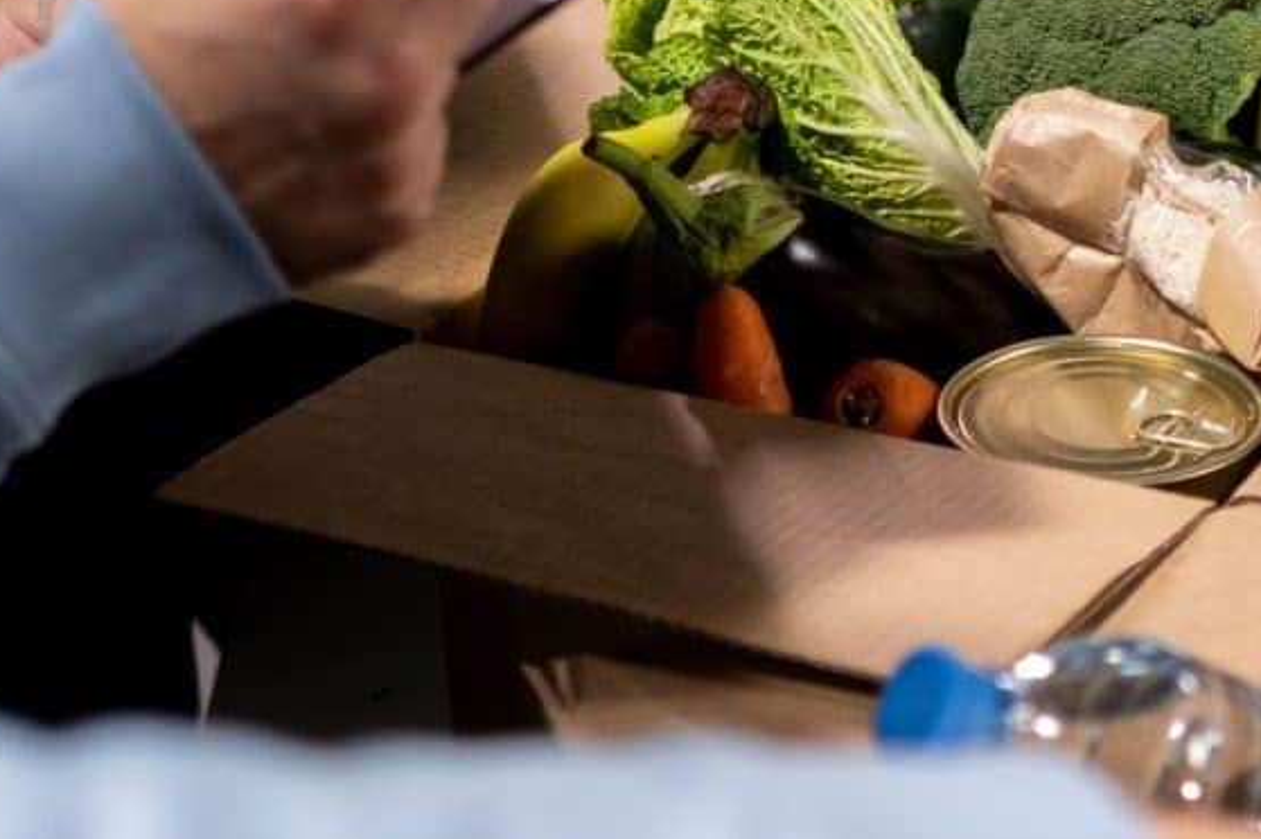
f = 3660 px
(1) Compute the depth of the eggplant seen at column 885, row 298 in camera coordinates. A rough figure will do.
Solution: Around 129 centimeters.
